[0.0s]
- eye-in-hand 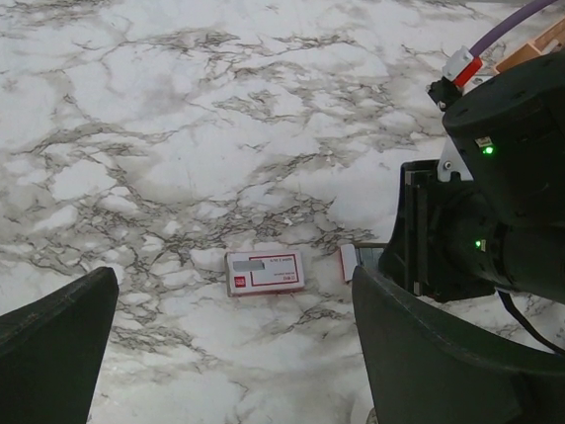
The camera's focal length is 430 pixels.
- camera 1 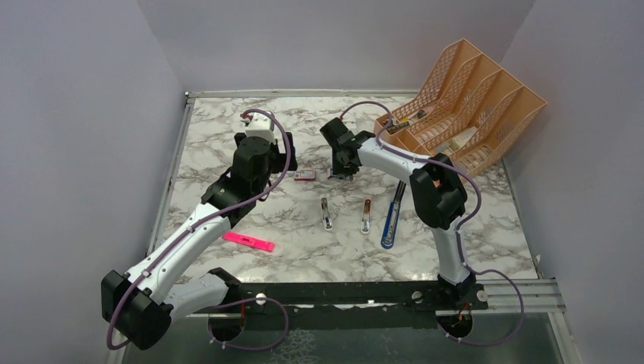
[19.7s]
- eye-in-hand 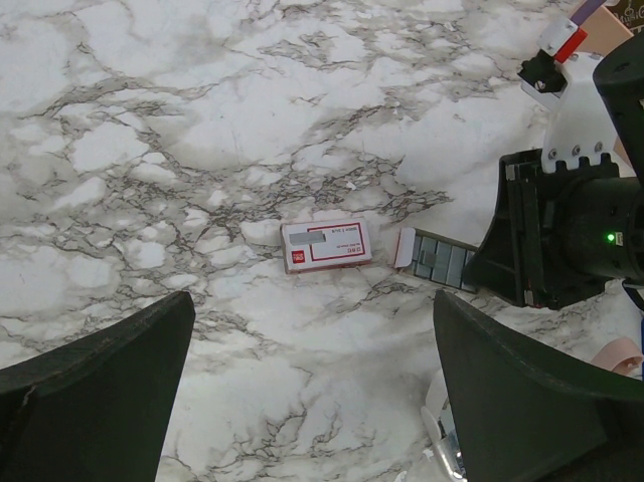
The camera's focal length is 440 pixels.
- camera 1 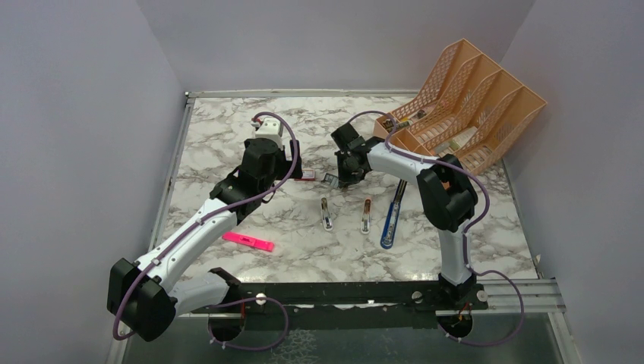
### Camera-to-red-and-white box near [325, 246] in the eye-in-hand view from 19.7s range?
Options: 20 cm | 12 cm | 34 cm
34 cm

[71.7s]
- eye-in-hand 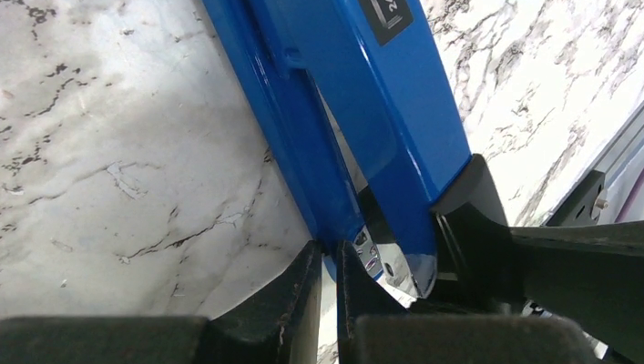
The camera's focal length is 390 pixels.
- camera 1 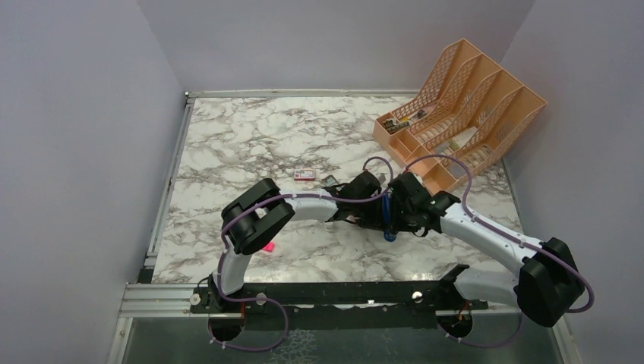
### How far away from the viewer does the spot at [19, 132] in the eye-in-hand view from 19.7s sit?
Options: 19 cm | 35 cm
35 cm

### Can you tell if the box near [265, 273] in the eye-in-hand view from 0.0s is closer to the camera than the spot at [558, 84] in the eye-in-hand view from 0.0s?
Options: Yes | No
No

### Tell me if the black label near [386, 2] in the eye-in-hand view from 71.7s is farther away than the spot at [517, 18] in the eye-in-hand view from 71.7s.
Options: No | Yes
No

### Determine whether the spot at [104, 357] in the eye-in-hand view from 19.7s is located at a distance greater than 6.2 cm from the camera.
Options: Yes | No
Yes

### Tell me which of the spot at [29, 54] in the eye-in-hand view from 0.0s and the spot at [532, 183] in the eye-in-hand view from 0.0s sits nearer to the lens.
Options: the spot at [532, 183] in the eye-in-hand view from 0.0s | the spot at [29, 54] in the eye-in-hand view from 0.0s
the spot at [532, 183] in the eye-in-hand view from 0.0s

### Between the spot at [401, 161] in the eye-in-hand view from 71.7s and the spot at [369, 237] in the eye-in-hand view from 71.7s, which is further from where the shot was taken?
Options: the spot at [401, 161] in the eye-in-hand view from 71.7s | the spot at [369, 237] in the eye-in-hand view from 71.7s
the spot at [369, 237] in the eye-in-hand view from 71.7s

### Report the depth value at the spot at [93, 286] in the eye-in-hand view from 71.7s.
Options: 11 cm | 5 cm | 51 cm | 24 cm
11 cm

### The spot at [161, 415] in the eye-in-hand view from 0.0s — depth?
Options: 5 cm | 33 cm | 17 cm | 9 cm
33 cm

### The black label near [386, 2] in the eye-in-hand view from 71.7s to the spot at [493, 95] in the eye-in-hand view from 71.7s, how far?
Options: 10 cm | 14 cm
14 cm

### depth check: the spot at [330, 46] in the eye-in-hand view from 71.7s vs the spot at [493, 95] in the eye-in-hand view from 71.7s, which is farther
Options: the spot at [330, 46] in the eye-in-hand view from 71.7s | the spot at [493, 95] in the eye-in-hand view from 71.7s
the spot at [493, 95] in the eye-in-hand view from 71.7s

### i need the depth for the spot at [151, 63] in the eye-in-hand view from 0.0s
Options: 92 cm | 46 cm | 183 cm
46 cm

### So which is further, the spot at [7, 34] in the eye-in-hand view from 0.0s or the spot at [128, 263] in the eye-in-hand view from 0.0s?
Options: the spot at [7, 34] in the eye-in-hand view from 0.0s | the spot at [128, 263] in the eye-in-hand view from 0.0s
the spot at [7, 34] in the eye-in-hand view from 0.0s

